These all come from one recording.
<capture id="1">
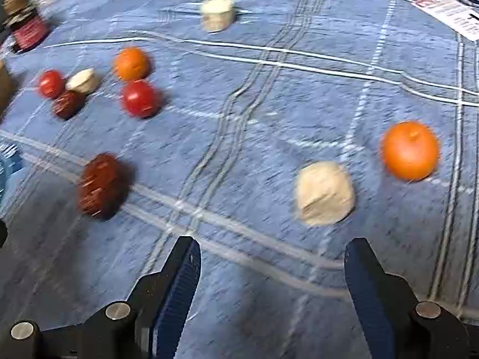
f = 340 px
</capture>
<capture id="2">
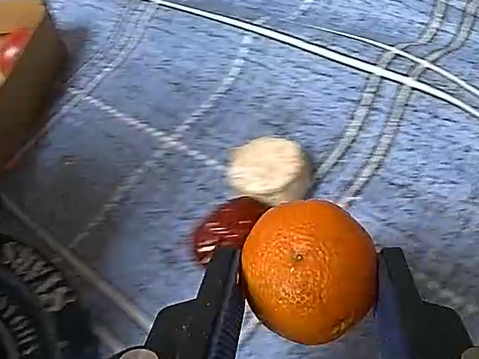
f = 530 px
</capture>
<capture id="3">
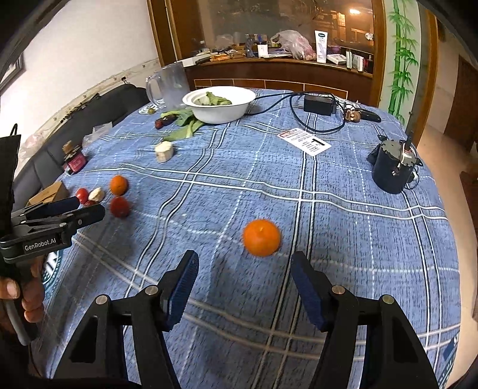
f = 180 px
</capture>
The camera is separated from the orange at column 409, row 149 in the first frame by 0.171 m.
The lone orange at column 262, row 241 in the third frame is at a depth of 0.152 m.
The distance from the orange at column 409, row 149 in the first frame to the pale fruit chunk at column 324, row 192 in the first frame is 0.053 m.
